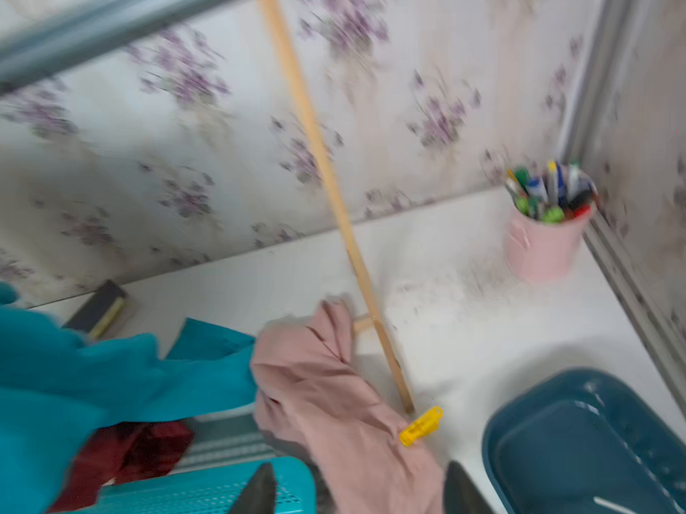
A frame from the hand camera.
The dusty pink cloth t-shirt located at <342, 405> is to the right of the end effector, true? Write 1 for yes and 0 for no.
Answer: 0
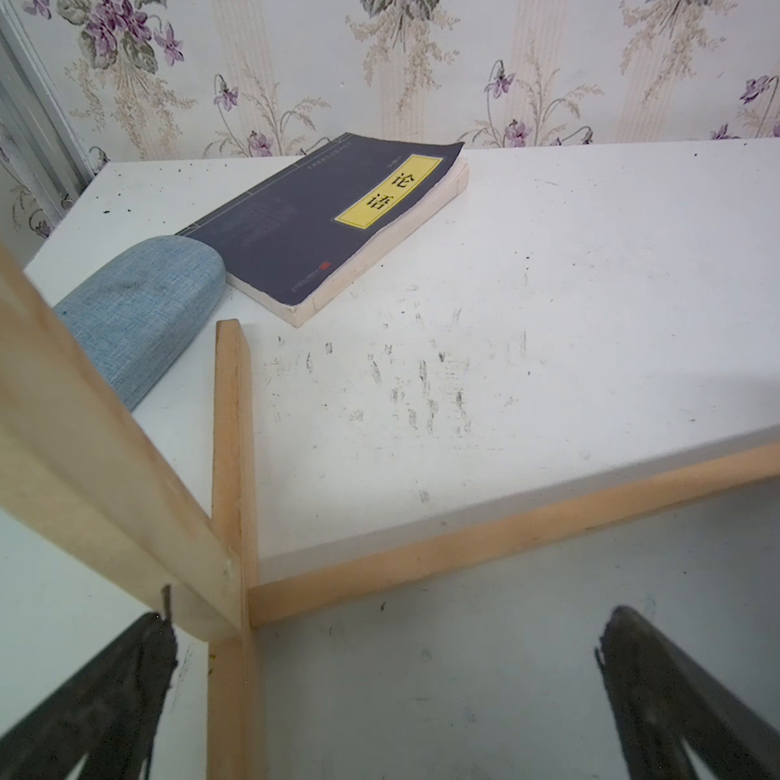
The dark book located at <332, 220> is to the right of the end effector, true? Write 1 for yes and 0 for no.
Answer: 0
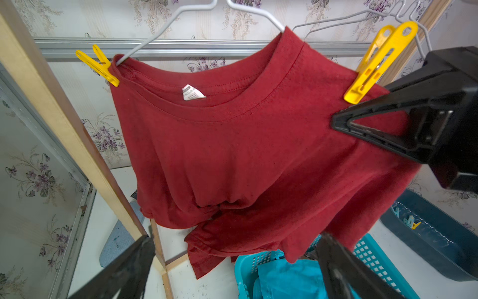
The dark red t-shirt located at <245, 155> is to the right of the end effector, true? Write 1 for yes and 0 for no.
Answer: 1
